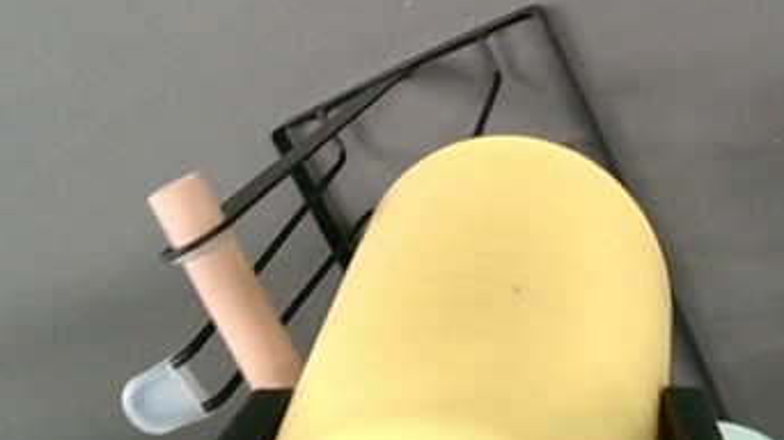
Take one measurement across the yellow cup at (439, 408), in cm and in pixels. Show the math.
True size ≈ 5.5 cm
Edges: (294, 397), (655, 425)
Size in pixels = √((655 − 294)² + (425 − 397)²) = 362 px
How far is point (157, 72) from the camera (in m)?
0.400
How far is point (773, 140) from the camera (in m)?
0.363
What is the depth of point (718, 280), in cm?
38.4
